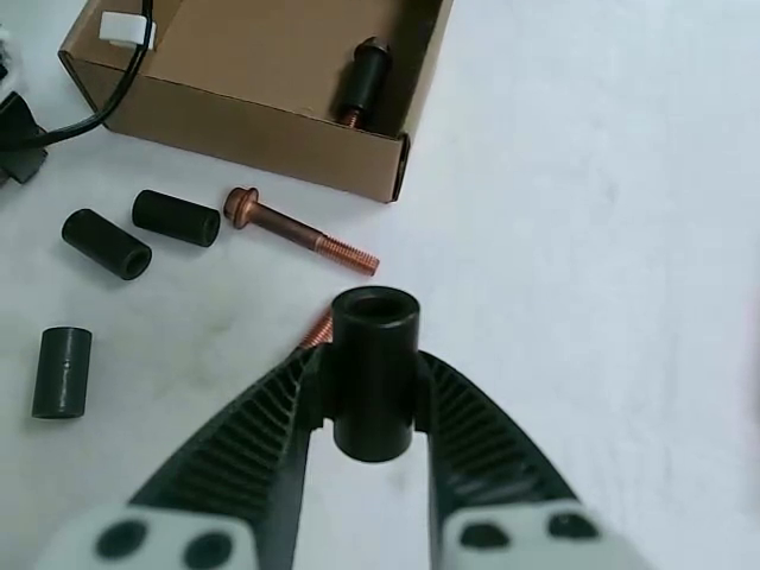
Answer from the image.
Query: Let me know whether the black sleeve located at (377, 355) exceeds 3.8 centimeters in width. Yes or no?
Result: No.
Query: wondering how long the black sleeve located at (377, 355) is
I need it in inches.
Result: 1.7 inches, roughly.
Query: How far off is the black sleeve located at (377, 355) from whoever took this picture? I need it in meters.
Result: It's 0.121 meters away.
